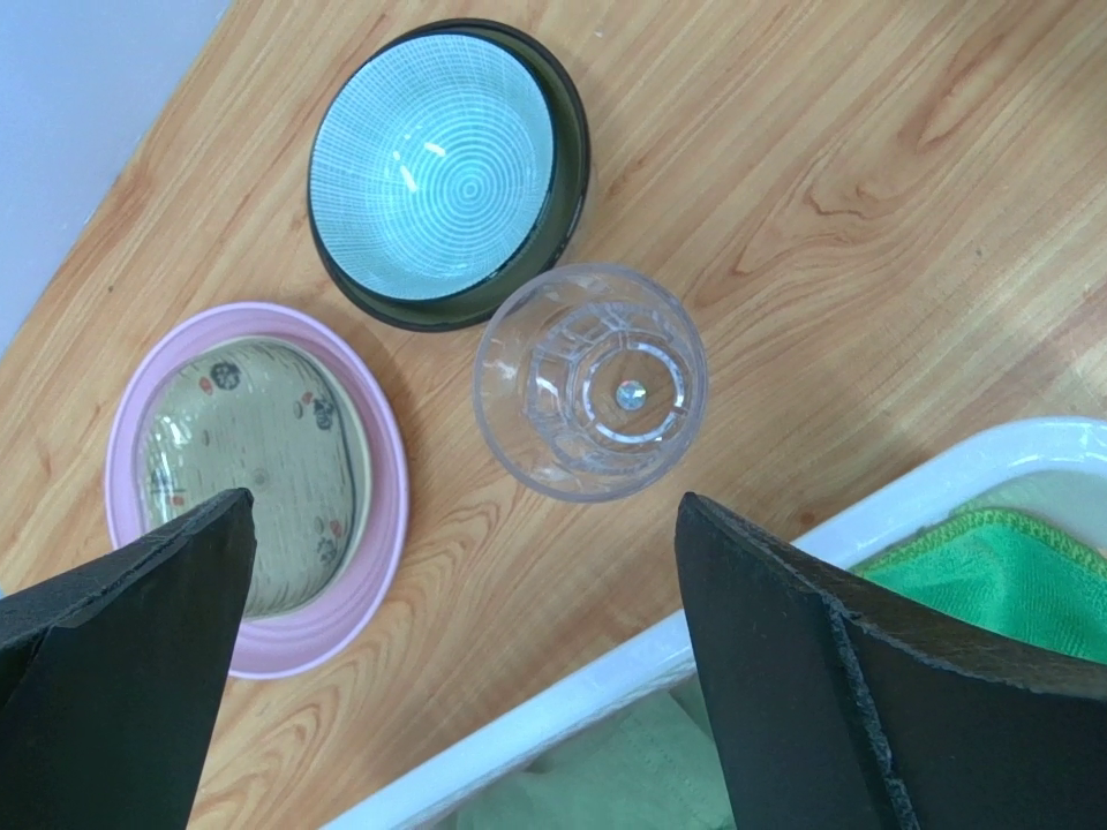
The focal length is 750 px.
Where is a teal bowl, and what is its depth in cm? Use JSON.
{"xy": [434, 164], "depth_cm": 35.4}
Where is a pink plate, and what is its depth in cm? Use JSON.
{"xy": [379, 555], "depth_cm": 36.7}
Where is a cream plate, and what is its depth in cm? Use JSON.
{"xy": [256, 451], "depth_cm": 41.3}
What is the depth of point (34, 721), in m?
0.073
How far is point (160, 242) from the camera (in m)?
0.459
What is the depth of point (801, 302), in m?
0.314
